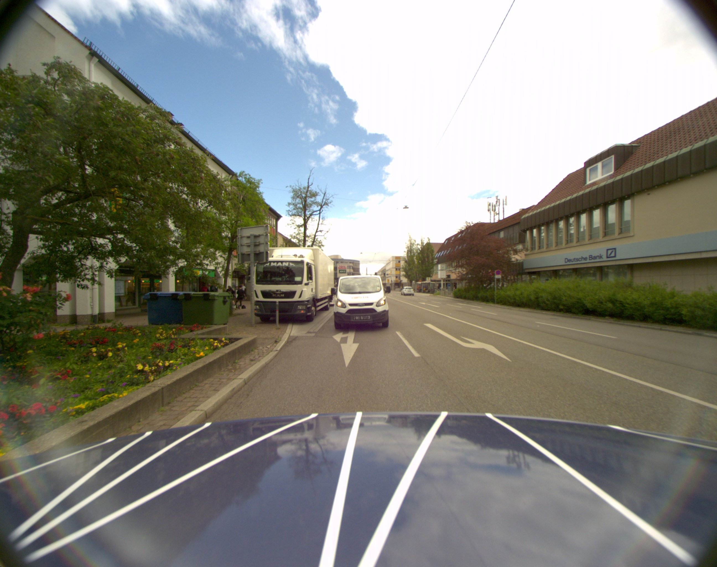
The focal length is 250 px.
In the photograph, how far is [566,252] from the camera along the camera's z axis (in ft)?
65.7

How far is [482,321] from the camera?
11112 millimetres

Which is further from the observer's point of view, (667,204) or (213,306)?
(667,204)

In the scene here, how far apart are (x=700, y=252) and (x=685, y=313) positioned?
25.0ft

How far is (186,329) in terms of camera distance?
7.86 m

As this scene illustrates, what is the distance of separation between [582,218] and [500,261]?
6.30 metres

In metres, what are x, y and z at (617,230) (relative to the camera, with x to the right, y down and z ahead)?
(16.45, -3.59, 16.11)

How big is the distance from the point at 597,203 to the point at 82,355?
2573cm

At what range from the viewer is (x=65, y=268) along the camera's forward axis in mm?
6635

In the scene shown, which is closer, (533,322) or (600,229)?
(533,322)

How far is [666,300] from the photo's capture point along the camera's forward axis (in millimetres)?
9249

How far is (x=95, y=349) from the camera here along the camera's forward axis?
5281 mm

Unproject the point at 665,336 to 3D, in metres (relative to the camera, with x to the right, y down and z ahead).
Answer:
(9.85, 1.61, 8.11)

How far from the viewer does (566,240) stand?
20065 millimetres

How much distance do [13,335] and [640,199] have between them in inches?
974

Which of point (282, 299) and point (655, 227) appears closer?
point (282, 299)

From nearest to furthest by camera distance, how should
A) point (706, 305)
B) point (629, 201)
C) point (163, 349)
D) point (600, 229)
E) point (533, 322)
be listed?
point (163, 349)
point (706, 305)
point (533, 322)
point (629, 201)
point (600, 229)

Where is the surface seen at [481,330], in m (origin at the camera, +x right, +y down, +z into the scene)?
(4.26, 1.53, 8.83)

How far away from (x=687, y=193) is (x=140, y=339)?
23.7 meters

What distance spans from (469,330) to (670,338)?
5.92 meters

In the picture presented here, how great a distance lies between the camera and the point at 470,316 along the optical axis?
12990mm

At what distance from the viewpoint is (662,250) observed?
44.6 feet

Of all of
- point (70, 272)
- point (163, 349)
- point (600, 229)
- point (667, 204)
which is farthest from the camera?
point (600, 229)
